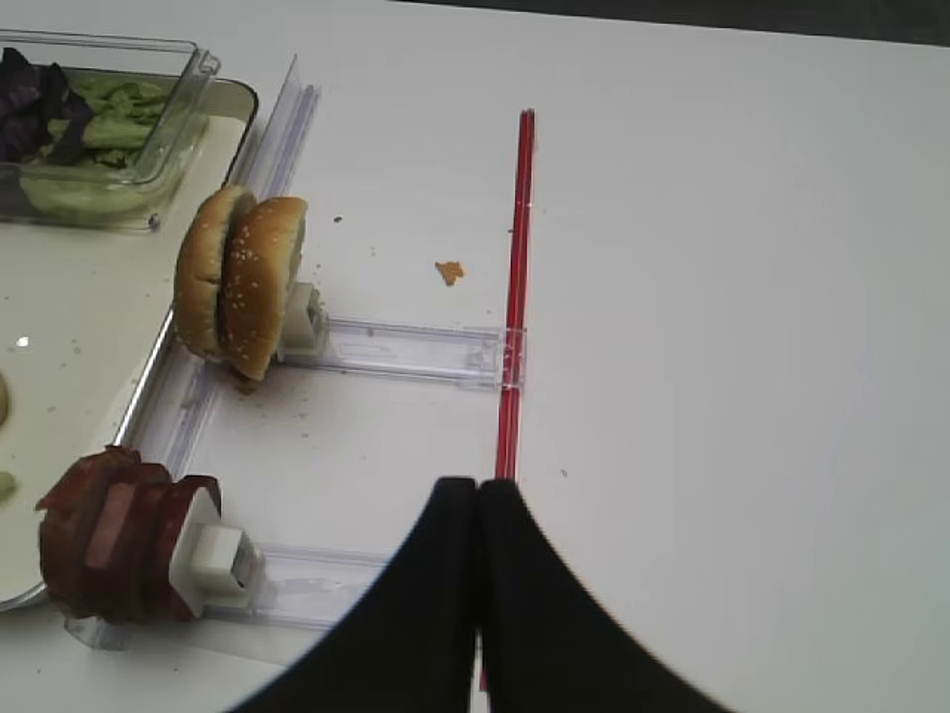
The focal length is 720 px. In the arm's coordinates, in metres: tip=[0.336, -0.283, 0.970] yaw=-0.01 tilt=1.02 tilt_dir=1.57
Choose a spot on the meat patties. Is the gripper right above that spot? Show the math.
Meat patties: pixel (110, 535)
Going straight down, the gripper lands: below the image
Error right in the image: about -0.140 m
Error up in the image: about 0.060 m
Image right, in the arm's axes = (cos(yaw), sin(yaw)) = (cos(-0.01), sin(-0.01)) = (1.000, -0.010)
Image up, in the arm's axes = (-sin(yaw), cos(yaw)) = (0.010, 1.000)
Move = error right * image right + error up * image up = -0.140 * (1.000, -0.010) + 0.060 * (0.010, 1.000) = (-0.139, 0.061) m
Target = tip + move = (0.336, -0.283) + (-0.139, 0.061) = (0.197, -0.222) m
Distance to move = sqrt((-0.139)^2 + 0.061^2) = 0.152 m
Lined up (within 0.02 m)? 0.152 >= 0.02, so no
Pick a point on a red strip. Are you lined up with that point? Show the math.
Red strip: pixel (512, 297)
Going straight down, the gripper lands: below the image
Error right in the image: about 0.021 m
Error up in the image: about 0.234 m
Image right, in the arm's axes = (cos(yaw), sin(yaw)) = (cos(-0.01), sin(-0.01)) = (1.000, -0.010)
Image up, in the arm's axes = (-sin(yaw), cos(yaw)) = (0.010, 1.000)
Move = error right * image right + error up * image up = 0.021 * (1.000, -0.010) + 0.234 * (0.010, 1.000) = (0.023, 0.234) m
Target = tip + move = (0.336, -0.283) + (0.023, 0.234) = (0.359, -0.049) m
Distance to move = sqrt(0.023^2 + 0.234^2) = 0.235 m
Lined up (within 0.02 m)? 0.235 >= 0.02, so no
